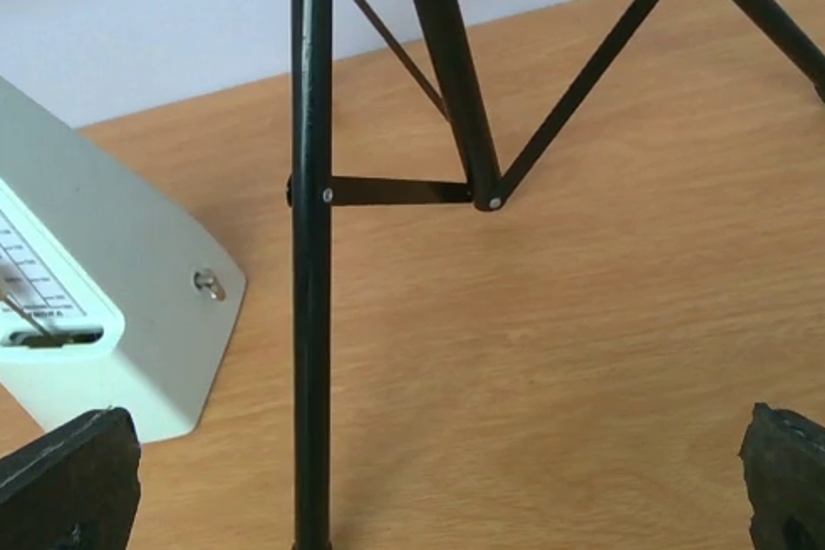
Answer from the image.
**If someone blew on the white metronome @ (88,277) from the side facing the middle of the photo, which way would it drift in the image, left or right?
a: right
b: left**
b: left

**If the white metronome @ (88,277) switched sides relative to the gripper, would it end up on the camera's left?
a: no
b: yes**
a: no

